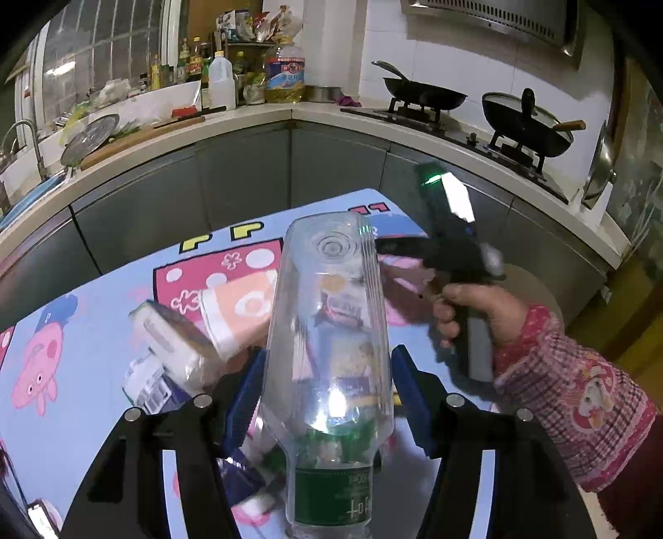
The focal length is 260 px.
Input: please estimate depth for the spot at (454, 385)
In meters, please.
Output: Approx. 0.246 meters
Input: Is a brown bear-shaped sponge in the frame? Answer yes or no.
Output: No
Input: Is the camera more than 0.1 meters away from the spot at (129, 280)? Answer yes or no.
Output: Yes
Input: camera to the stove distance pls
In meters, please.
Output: Approx. 0.569 meters
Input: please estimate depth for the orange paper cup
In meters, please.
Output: Approx. 0.211 meters
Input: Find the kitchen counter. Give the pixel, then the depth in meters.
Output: (249, 120), 0.644 meters
